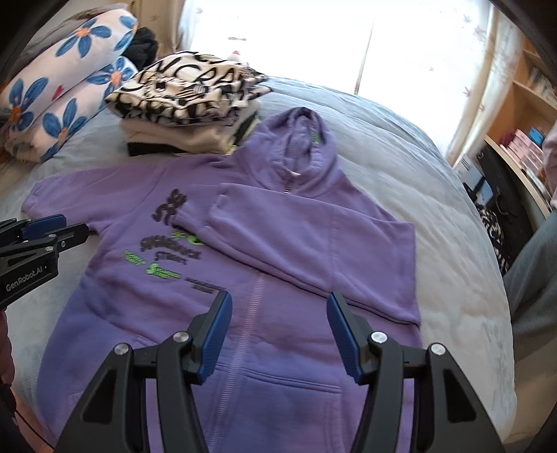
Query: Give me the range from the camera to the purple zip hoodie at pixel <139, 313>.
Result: 18.5 cm
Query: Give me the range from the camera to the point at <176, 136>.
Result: 33.1 cm
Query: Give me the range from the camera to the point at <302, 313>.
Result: 22.8 cm
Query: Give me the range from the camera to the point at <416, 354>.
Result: 6.5 cm
